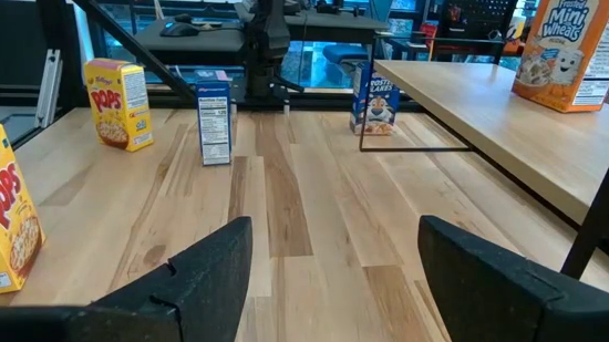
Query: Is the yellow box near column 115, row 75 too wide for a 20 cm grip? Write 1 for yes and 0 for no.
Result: 0
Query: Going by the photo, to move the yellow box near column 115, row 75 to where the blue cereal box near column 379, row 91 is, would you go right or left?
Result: Right.
